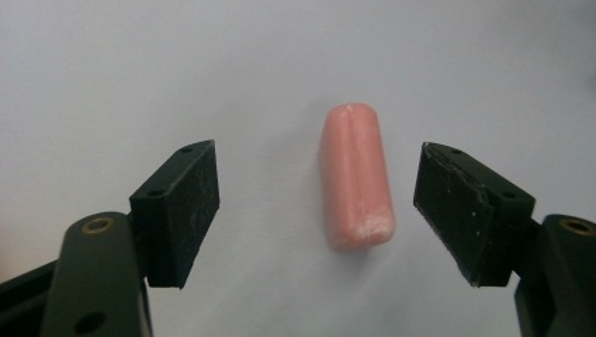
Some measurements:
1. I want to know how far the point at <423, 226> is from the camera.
Roughly 7.8 in.
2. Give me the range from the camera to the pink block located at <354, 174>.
Roughly 6.1 in.
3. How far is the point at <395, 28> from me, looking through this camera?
Roughly 9.9 in.
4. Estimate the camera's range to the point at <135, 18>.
Roughly 9.9 in.
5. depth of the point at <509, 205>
Roughly 2.8 in.
